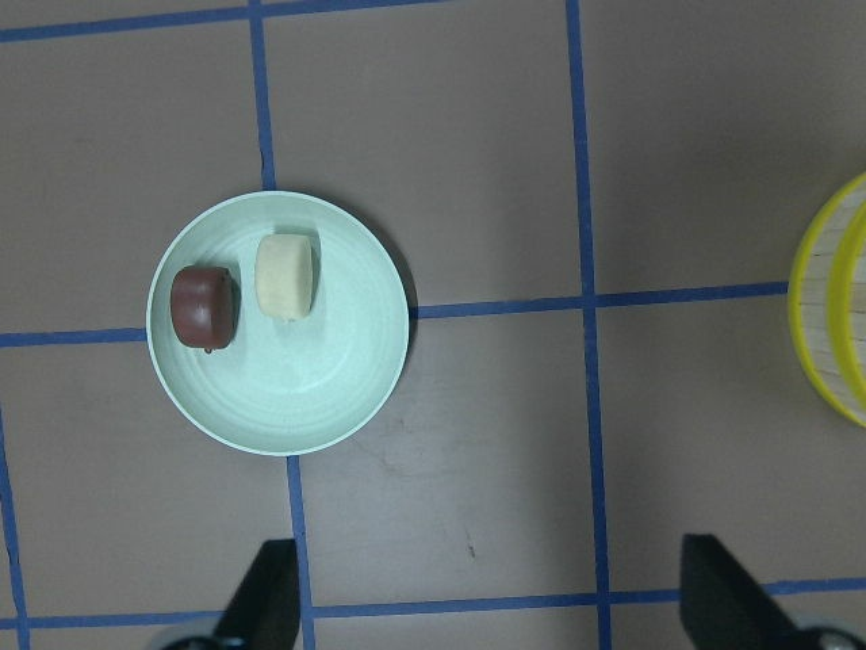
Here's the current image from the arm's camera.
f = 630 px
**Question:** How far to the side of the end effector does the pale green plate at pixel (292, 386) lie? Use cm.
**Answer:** The side-to-side move that centers the gripper on the pale green plate at pixel (292, 386) is 12.7 centimetres to the left.

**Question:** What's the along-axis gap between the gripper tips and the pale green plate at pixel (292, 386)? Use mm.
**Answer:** Projected onto the approach axis, the distance from the fingertips to the pale green plate at pixel (292, 386) comes to 338 millimetres.

